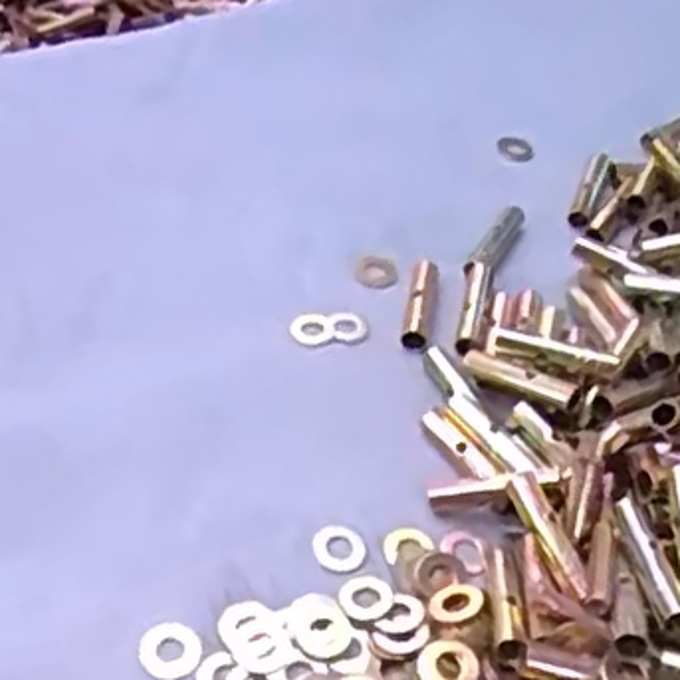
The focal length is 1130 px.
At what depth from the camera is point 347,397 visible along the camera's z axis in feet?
1.292

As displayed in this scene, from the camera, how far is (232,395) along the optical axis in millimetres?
387

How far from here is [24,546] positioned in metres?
0.336

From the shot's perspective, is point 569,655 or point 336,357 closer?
point 569,655

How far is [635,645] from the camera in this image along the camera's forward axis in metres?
0.294

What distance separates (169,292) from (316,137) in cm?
10.4

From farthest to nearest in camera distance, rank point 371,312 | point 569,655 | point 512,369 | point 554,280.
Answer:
point 554,280
point 371,312
point 512,369
point 569,655

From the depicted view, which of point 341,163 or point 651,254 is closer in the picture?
point 651,254

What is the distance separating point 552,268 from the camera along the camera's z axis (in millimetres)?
468

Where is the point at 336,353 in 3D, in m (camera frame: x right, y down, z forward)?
(-0.001, 0.005, 0.407)

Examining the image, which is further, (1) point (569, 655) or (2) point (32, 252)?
(2) point (32, 252)

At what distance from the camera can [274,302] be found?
424mm

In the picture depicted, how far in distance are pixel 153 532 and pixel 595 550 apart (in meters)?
0.133

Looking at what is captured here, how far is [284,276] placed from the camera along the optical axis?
1.420 feet

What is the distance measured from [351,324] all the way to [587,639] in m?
0.157

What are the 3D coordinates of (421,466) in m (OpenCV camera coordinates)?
(0.027, 0.042, 0.371)

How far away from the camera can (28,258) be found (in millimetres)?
410

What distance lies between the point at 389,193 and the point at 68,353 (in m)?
0.155

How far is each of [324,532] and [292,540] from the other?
0.011 meters

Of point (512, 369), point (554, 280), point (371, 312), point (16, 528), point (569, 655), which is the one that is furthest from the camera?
point (554, 280)

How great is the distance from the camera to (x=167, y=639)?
316 mm

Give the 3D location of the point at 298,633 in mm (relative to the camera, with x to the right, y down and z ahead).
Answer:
(-12, 85, 324)

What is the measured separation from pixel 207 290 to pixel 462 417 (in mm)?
115
